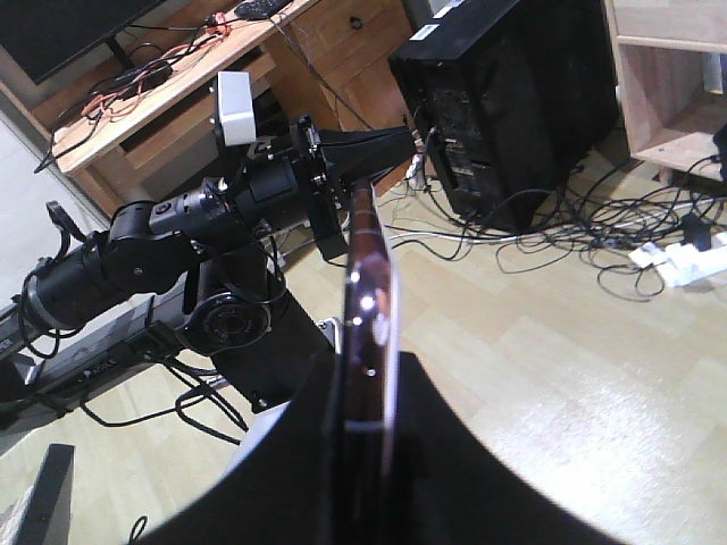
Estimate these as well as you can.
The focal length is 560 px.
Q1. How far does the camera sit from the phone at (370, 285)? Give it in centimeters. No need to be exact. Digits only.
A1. 10

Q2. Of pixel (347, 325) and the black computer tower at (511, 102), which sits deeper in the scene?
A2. black computer tower at (511, 102)

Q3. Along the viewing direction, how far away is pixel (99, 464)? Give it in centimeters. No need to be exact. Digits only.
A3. 166

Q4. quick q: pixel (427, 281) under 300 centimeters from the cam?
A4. Yep.

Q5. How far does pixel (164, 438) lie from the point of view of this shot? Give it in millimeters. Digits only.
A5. 1638

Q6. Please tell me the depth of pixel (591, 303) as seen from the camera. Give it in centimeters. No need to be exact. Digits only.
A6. 141

